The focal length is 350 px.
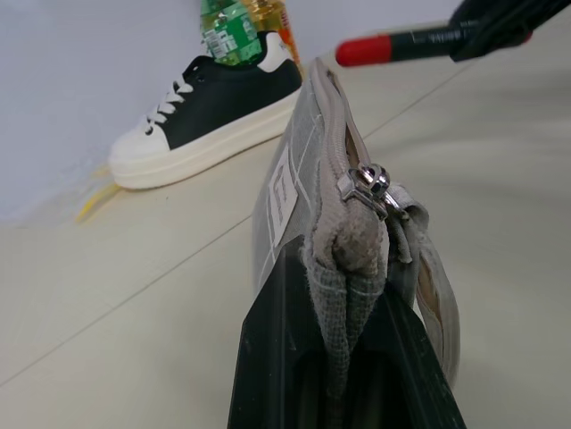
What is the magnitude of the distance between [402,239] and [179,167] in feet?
1.200

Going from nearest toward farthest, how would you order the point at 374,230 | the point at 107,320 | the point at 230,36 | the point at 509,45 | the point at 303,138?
the point at 374,230 < the point at 303,138 < the point at 509,45 < the point at 107,320 < the point at 230,36

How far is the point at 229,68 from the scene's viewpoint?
396 mm

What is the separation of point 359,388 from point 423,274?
32 mm

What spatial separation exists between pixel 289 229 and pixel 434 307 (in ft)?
0.182

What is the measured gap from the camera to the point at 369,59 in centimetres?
19.4

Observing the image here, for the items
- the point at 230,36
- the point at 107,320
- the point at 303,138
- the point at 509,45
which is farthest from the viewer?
the point at 230,36

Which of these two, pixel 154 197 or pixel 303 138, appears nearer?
pixel 303 138

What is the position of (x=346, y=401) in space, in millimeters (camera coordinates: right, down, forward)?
(11, 33, 63)

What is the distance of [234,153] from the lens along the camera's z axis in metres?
0.417

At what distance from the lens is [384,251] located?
64mm

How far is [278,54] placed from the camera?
40.8 centimetres

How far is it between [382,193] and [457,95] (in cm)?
36.8

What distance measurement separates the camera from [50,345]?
24.7 cm

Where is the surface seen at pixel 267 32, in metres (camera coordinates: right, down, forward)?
(-0.019, -0.216, 0.411)

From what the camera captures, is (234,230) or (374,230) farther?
(234,230)

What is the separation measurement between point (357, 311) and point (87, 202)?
444 millimetres

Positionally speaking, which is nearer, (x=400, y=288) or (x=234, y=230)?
(x=400, y=288)

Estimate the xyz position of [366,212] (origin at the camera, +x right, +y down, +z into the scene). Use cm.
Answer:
(1.5, -0.1, 6.4)

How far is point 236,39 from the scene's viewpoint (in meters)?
0.392

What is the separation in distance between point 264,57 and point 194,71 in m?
0.081

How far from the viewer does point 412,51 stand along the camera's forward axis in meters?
0.193

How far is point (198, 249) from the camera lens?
0.285m
